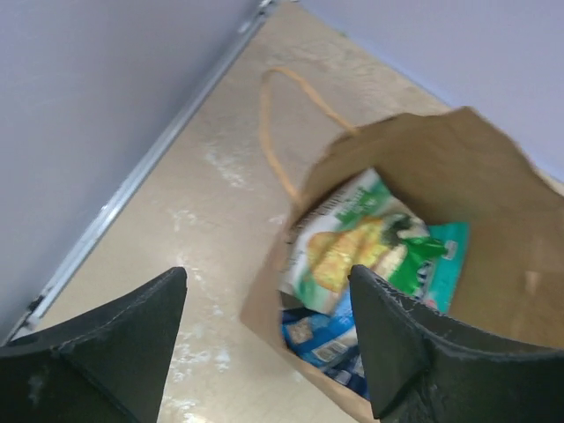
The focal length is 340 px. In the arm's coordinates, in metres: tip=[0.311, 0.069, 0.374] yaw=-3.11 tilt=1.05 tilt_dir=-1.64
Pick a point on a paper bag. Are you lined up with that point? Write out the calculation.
Paper bag: at (449, 165)
Going straight down, the gripper lands at: (232, 283)
Gap right in the picture ≈ 0.193 m
Gap up in the picture ≈ 0.110 m
Picture right, in the arm's axes = (cos(yaw), sin(yaw)) = (cos(-3.11), sin(-3.11)) = (-1.000, -0.032)
Picture up, in the arm's axes = (-sin(yaw), cos(yaw)) = (0.032, -1.000)
Move = gap right * picture right + gap up * picture up = 0.193 * (-1.000, -0.032) + 0.110 * (0.032, -1.000) = (-0.189, -0.116) m
Target = tip + move = (0.311, 0.069) + (-0.189, -0.116) = (0.122, -0.047) m
Distance to move = sqrt((-0.189)^2 + (-0.116)^2) = 0.222 m
Lined up (within 0.02 m)? 0.222 >= 0.02, so no
